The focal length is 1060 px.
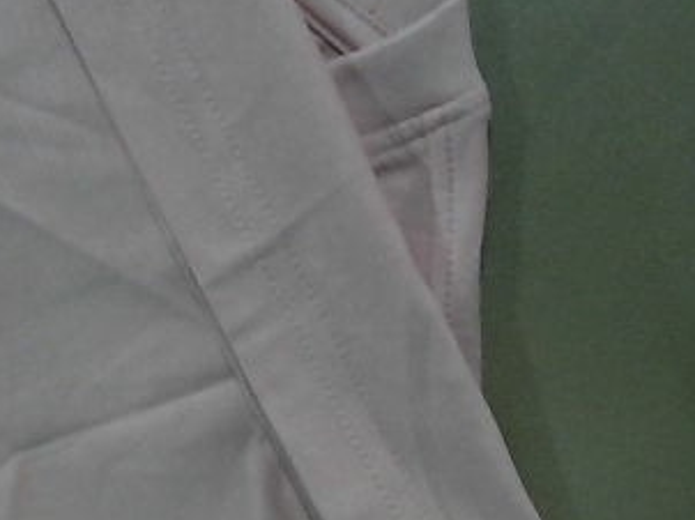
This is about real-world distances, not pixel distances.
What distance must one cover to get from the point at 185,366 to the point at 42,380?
0.03 metres

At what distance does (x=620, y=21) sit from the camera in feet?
0.69

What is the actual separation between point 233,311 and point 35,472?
0.175ft

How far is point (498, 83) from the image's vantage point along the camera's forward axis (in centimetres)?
21.3

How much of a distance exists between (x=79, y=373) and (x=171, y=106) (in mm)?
58

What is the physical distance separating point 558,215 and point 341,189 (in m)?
0.04

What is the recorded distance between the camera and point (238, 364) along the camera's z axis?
8.43 inches

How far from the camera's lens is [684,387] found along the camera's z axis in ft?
0.70

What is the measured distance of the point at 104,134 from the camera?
0.703 ft

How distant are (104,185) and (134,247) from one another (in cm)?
1.4

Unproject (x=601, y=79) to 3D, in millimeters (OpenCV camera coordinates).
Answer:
(50, -36, 212)

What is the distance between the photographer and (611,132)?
21.3cm

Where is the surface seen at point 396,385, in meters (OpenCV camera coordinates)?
(0.010, 0.025, 0.211)

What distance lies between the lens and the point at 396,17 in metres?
0.21

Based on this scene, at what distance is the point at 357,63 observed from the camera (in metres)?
0.21

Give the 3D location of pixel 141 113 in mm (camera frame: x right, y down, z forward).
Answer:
(-41, -29, 213)

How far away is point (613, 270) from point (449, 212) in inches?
1.36

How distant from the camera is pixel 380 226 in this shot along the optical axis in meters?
0.21
